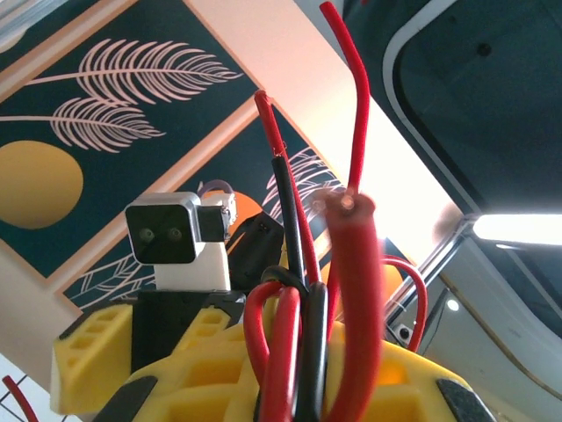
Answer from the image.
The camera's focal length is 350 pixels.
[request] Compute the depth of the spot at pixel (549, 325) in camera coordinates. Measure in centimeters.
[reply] 324.4 cm
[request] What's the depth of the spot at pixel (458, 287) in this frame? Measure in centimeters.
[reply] 376.1 cm
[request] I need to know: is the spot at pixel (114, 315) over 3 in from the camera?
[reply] yep
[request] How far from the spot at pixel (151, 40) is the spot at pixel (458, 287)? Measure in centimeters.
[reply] 393.6 cm
